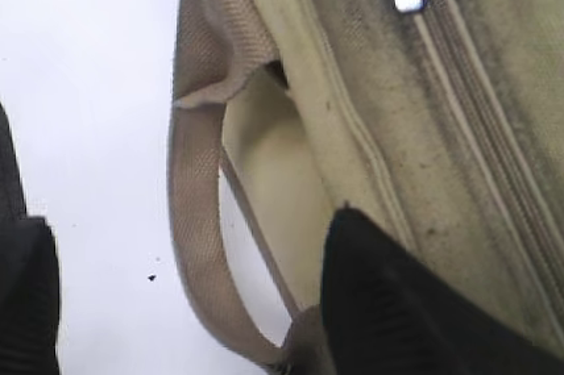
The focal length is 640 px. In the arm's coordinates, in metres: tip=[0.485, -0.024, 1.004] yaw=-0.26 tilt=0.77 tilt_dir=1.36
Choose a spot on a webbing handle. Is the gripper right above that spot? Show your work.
Webbing handle: at (195, 183)
Spot straight below the gripper: (204, 323)
Offset right in the image ≈ -0.003 m
Offset up in the image ≈ 0.063 m
Image right, in the arm's axes = (cos(yaw), sin(yaw)) = (cos(-0.26), sin(-0.26)) = (0.966, -0.257)
Image up, in the arm's axes = (-sin(yaw), cos(yaw)) = (0.257, 0.966)
Move = offset right * image right + offset up * image up = -0.003 * (0.966, -0.257) + 0.063 * (0.257, 0.966) = (0.013, 0.062) m
Goal = tip + move = (0.485, -0.024) + (0.013, 0.062) = (0.498, 0.038) m
Distance to move = sqrt(0.013^2 + 0.062^2) = 0.063 m
Lined up (within 0.02 m)? 0.063 >= 0.02, so no
